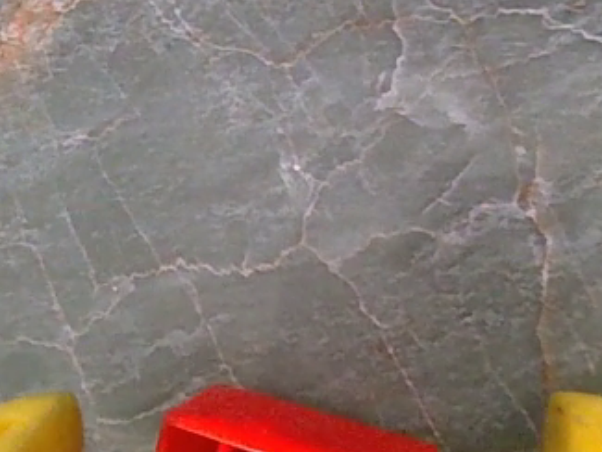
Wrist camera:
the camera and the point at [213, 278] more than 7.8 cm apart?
yes
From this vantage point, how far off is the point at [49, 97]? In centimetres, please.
11.6
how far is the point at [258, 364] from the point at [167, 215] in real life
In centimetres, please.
2.6
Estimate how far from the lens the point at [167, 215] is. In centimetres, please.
11.1
